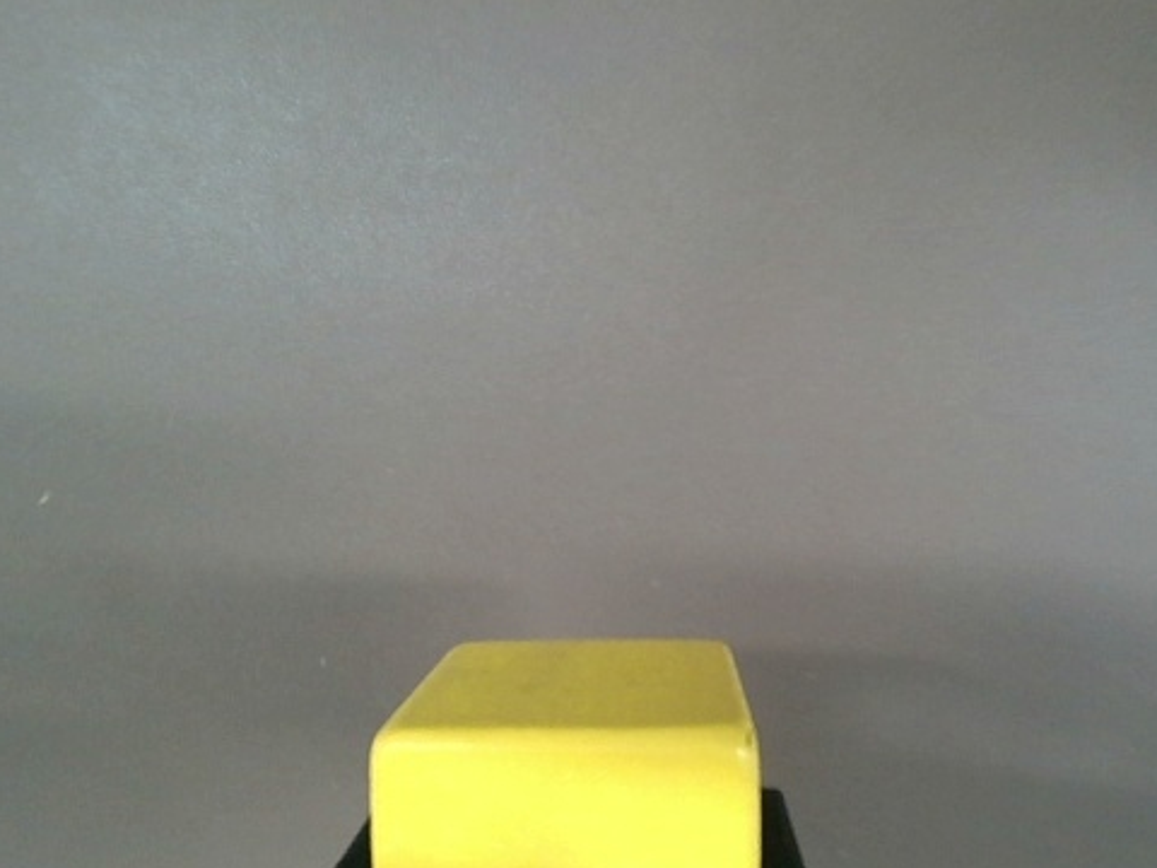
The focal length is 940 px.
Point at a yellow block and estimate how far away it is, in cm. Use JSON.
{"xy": [567, 784], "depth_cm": 11.2}
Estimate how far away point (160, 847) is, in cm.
27.3
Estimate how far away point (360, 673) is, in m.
0.265
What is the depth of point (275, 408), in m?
0.257
